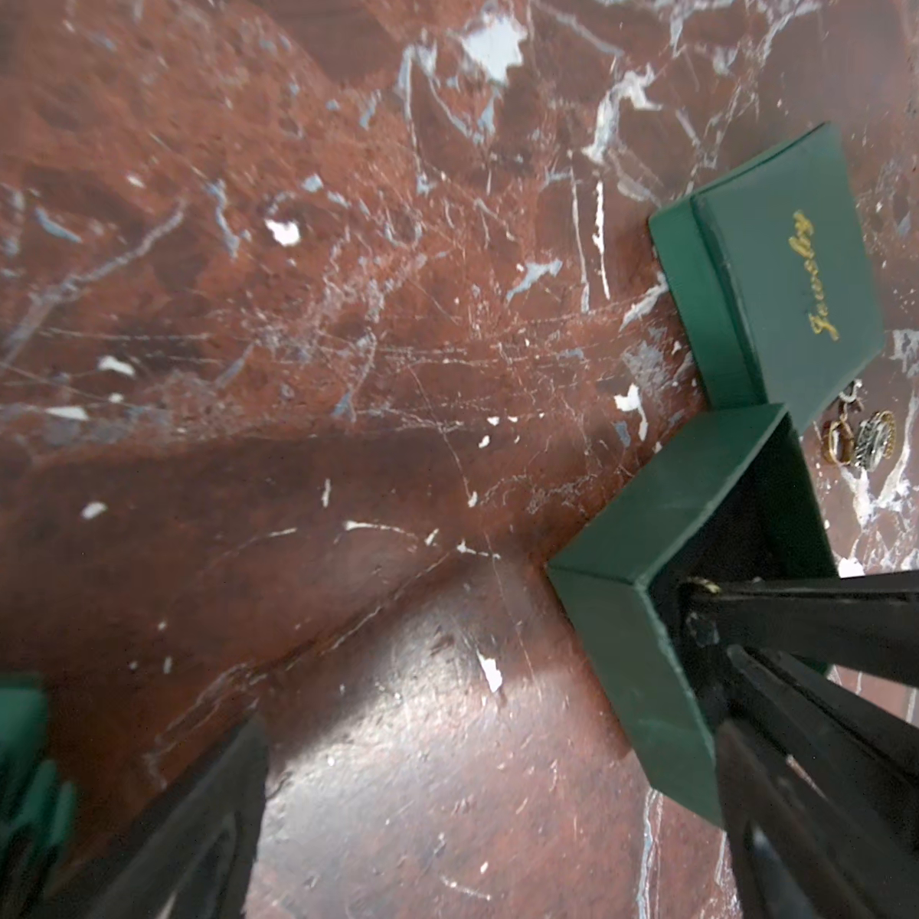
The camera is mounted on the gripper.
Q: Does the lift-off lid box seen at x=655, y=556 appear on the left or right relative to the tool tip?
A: right
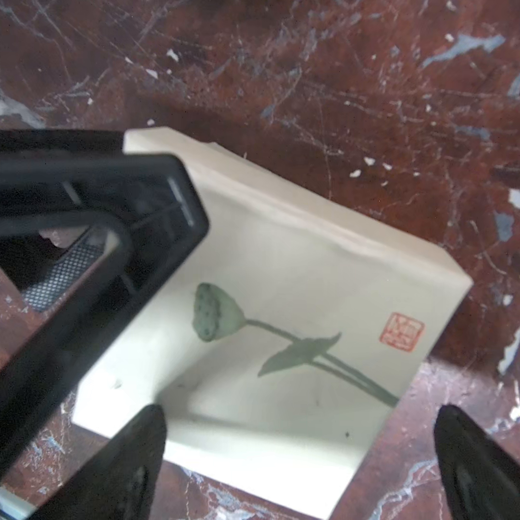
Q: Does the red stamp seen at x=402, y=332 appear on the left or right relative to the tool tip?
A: right
